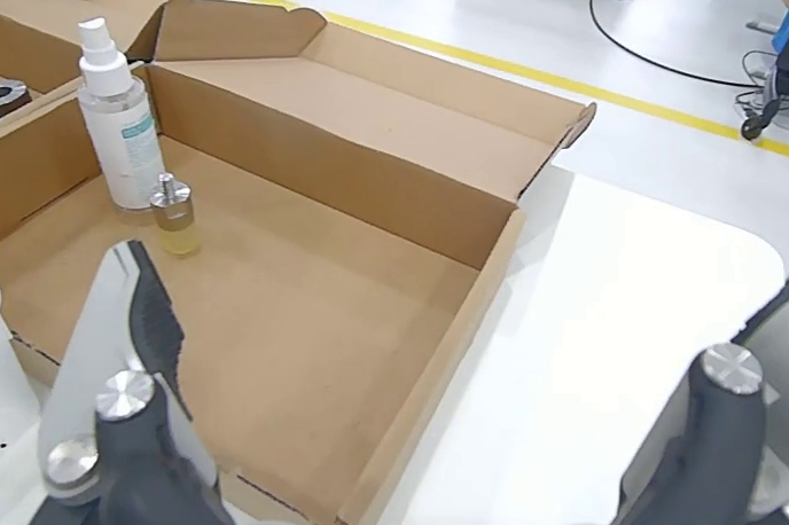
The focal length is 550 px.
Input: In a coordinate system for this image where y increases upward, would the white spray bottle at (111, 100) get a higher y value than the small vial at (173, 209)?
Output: yes
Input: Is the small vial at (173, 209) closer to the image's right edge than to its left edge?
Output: no
